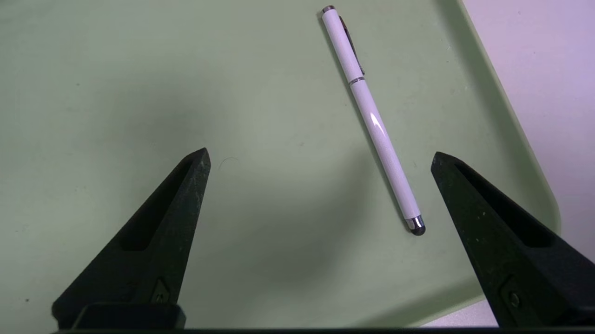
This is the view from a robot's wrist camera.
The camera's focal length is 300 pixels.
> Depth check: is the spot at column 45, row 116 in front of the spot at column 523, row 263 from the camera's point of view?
No
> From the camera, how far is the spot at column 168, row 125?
About 17.4 cm
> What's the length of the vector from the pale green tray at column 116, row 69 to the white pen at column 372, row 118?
About 15.3 cm
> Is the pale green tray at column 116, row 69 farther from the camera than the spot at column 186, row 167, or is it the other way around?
The pale green tray at column 116, row 69
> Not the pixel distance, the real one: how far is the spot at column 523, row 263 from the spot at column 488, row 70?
About 13.9 cm
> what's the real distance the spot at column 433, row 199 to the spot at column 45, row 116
About 23.1 cm
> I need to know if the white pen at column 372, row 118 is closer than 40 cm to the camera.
Yes
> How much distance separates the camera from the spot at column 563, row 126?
About 17.1 cm
